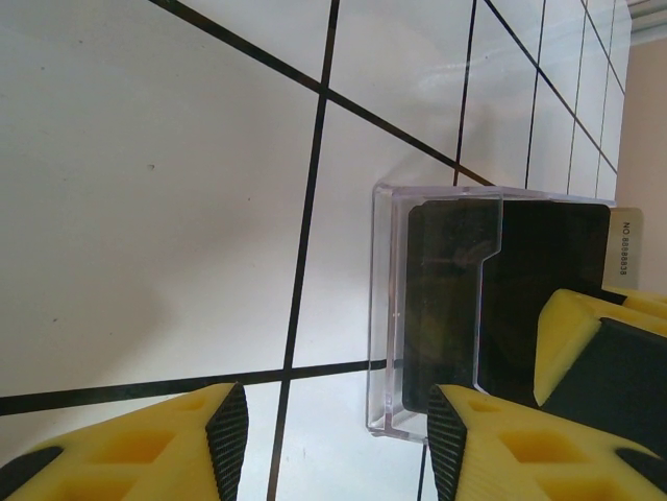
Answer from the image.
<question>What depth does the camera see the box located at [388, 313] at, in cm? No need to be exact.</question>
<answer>Approx. 18 centimeters.</answer>
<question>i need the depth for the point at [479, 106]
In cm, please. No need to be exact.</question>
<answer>Approx. 23 centimeters.</answer>
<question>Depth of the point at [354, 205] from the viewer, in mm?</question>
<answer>Approx. 162 millimeters.</answer>
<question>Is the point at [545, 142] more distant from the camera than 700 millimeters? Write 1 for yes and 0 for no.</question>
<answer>0</answer>
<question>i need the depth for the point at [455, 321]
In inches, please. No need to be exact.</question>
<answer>Approx. 6 inches.</answer>
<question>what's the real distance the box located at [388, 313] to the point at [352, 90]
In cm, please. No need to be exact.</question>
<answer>Approx. 9 centimeters.</answer>
